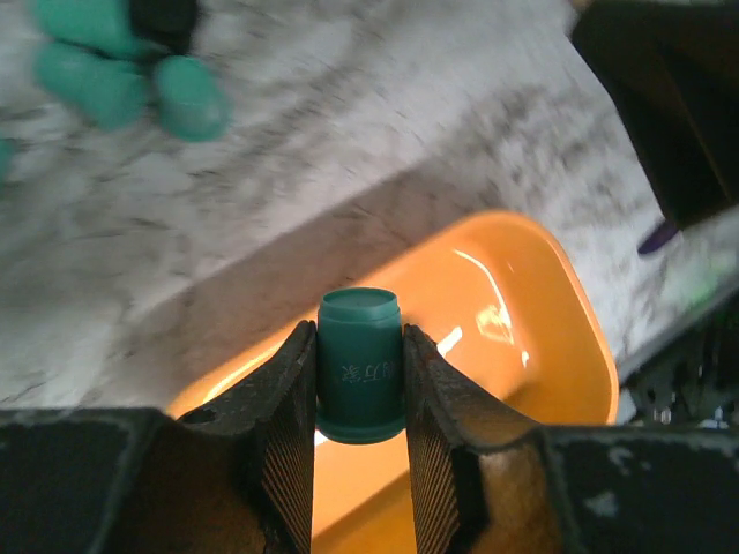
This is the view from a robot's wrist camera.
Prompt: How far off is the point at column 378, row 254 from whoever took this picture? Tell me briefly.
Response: 11.4in, roughly.

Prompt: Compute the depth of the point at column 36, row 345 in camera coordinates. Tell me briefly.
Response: Roughly 9.3in from the viewpoint.

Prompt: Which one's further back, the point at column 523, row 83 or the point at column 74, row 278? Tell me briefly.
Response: That's the point at column 523, row 83.

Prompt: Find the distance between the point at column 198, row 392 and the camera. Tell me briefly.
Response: The camera is 7.8in from the point at column 198, row 392.

